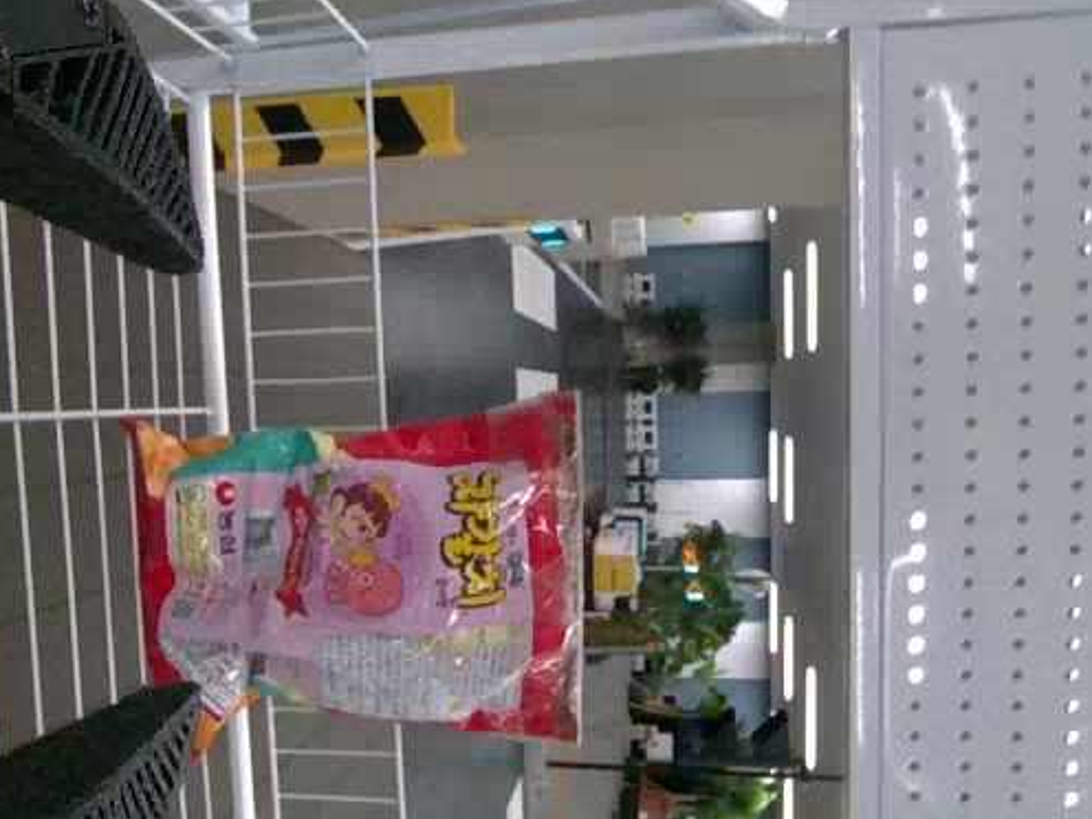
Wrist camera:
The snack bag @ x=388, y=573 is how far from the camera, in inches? 15.6 inches or so.
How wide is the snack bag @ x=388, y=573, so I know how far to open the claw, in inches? 5.3 inches wide.
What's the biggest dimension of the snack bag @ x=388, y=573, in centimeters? 20.7 centimeters, roughly.
